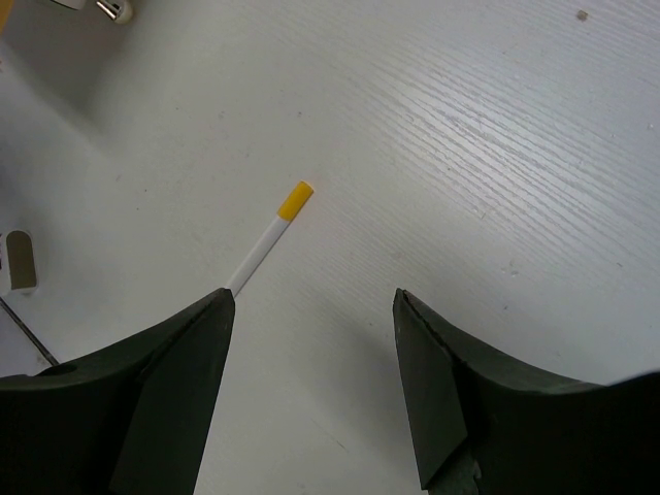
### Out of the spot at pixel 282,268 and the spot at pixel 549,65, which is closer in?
The spot at pixel 549,65

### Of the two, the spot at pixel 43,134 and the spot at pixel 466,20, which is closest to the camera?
The spot at pixel 466,20

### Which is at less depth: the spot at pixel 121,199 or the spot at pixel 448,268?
The spot at pixel 448,268

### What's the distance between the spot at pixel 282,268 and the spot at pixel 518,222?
0.171 metres

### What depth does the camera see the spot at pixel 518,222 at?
0.254 metres

